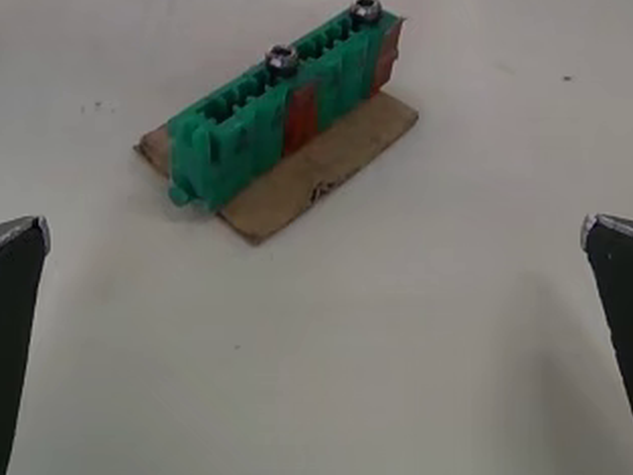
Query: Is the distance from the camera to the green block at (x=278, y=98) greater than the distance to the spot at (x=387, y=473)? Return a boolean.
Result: true
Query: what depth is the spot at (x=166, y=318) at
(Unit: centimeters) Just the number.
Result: 10.9
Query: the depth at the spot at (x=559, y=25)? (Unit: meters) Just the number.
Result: 0.166
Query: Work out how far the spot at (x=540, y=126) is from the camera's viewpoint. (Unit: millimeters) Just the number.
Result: 144
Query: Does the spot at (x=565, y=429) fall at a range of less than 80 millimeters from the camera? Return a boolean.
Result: false
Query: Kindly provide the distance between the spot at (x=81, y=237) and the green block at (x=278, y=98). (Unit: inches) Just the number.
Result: 1.4
